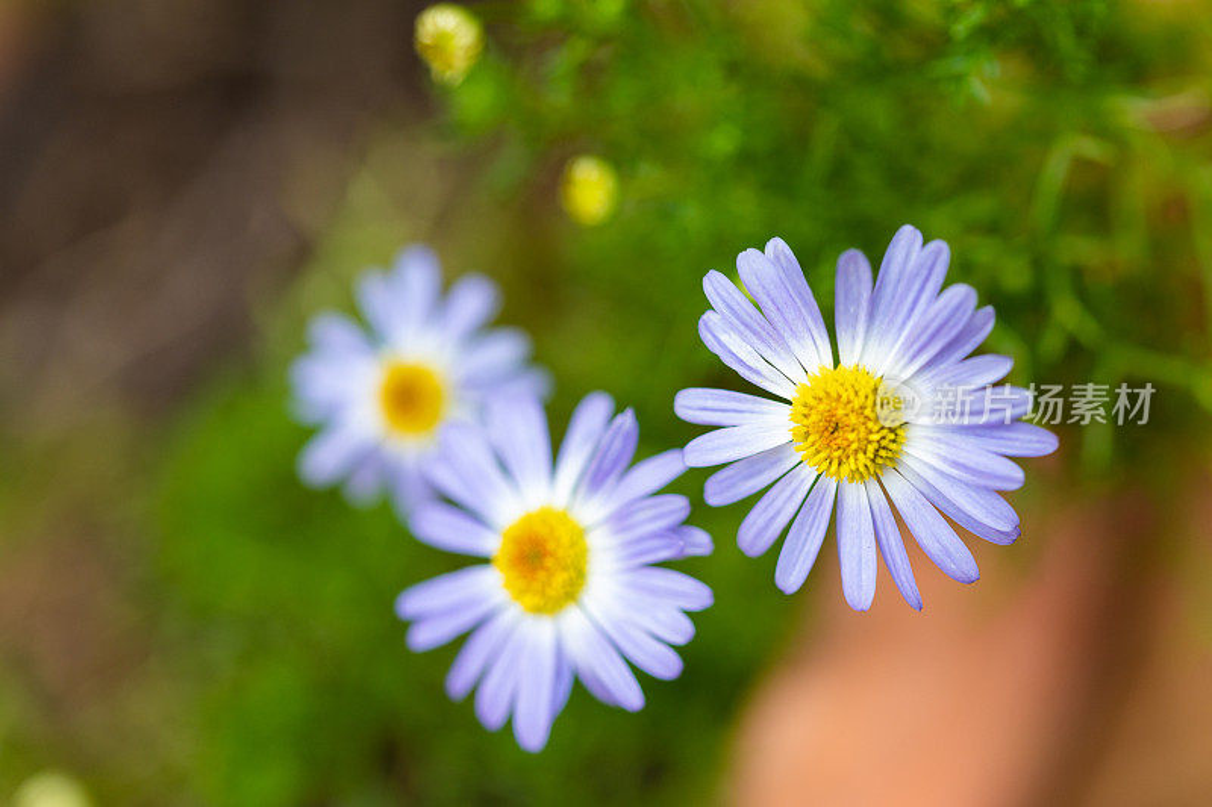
(1) Say the depth of the white daisy petal seen at 912,303.
Solution: Approx. 10.2 cm
(2) Let me know the depth of the daisy flower seen at 859,417.
Solution: Approx. 10.7 cm
(3) Pixel 1135,292 is it farther from camera than the yellow pollen disc seen at 846,424? Answer yes or no.
Solution: Yes
(4) If I'm looking through this camera, how far away is pixel 932,644?
Solution: Approx. 14.5 cm
(5) How far is pixel 529,544 from me, looking through this camera?
Solution: Approx. 12.4 cm
(6) If I'm looking through this camera, how far away is pixel 1121,692?
Solution: Approx. 13.4 cm
